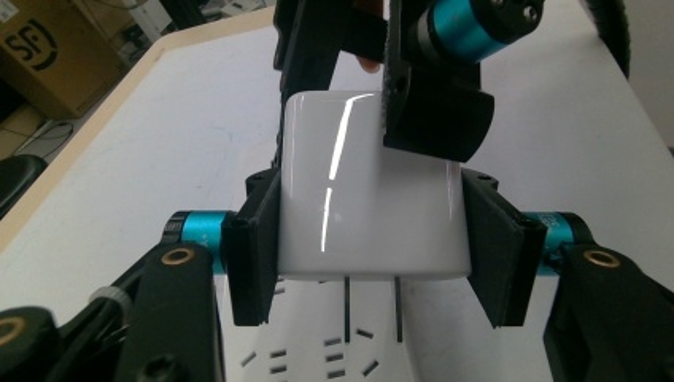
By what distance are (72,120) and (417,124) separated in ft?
7.567

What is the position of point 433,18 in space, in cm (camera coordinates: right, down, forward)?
(2.1, -3.7, 7.4)

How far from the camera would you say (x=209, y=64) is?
1.422 ft

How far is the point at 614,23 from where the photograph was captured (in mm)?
247

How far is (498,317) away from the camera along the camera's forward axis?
0.262 ft

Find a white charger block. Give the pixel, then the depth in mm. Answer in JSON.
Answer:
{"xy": [364, 191], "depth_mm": 93}

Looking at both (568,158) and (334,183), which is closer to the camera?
(334,183)

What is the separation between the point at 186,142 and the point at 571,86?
326 millimetres

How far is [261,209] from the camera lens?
80mm

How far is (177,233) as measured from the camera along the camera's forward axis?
0.083 metres

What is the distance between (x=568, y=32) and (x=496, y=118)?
0.115m

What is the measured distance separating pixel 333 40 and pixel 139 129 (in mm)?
315

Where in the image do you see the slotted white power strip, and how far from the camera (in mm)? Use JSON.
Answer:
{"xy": [334, 350], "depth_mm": 146}

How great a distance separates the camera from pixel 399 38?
80 millimetres

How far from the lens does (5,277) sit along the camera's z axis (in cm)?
28.8

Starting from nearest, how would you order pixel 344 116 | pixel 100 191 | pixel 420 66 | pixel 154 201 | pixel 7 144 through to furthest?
1. pixel 420 66
2. pixel 344 116
3. pixel 154 201
4. pixel 100 191
5. pixel 7 144

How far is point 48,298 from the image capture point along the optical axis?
10.13 inches

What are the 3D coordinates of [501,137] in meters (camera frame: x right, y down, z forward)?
(0.109, -0.036, 0.229)

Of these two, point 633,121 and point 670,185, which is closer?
point 670,185
